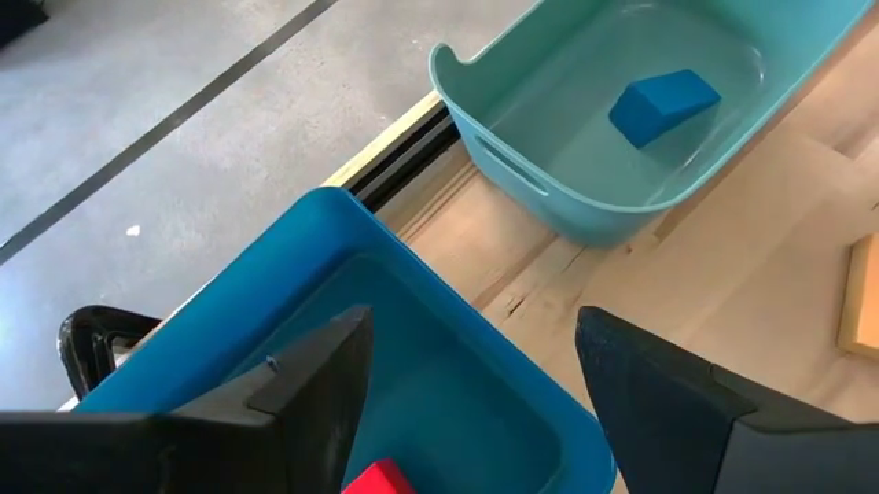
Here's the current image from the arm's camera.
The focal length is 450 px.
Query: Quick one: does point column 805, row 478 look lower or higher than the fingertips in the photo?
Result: lower
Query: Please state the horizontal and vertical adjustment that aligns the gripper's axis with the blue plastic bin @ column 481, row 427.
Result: 0.4 inches to the right, then 4.3 inches down
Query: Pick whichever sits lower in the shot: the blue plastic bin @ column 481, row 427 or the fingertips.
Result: the blue plastic bin @ column 481, row 427
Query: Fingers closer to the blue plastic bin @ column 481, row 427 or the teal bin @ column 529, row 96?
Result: the blue plastic bin
